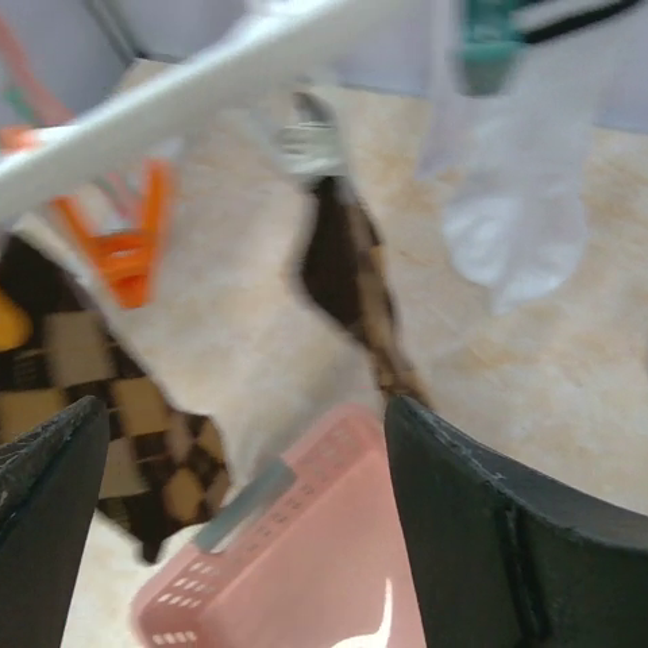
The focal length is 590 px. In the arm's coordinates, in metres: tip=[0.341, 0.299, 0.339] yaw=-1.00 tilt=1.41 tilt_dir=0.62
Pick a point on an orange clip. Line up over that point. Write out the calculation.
Orange clip: pixel (123, 253)
Spot straight below the gripper: (389, 576)
Gap right in the image ≈ -0.038 m
Gap up in the image ≈ 0.054 m
Image right, in the arm's axes = (cos(yaw), sin(yaw)) = (cos(-1.00), sin(-1.00)) = (0.540, -0.841)
Image up, in the arm's axes = (-sin(yaw), cos(yaw)) = (0.841, 0.540)
Move = gap right × image right + gap up × image up = -0.038 × (0.540, -0.841) + 0.054 × (0.841, 0.540) = (0.025, 0.061) m
Goal = tip + move = (0.341, 0.299) + (0.025, 0.061) = (0.366, 0.360) m
Distance to move = √(0.025² + 0.061²) = 0.066 m
Lined up already (within 0.02 m)? 0.066 ≥ 0.02, so no
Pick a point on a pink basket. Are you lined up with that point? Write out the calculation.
Pink basket: pixel (301, 586)
Spot straight below the gripper: (389, 576)
Gap right in the image ≈ -0.064 m
Gap up in the image ≈ -0.004 m
Image right, in the arm's axes = (cos(yaw), sin(yaw)) = (cos(-1.00), sin(-1.00)) = (0.540, -0.841)
Image up, in the arm's axes = (-sin(yaw), cos(yaw)) = (0.841, 0.540)
Move = gap right × image right + gap up × image up = -0.064 × (0.540, -0.841) + (-0.004) × (0.841, 0.540) = (-0.038, 0.052) m
Goal = tip + move = (0.341, 0.299) + (-0.038, 0.052) = (0.303, 0.351) m
Distance to move = √((-0.038)² + 0.052²) = 0.064 m
Lined up (within 0.02 m)? 0.064 ≥ 0.02, so no
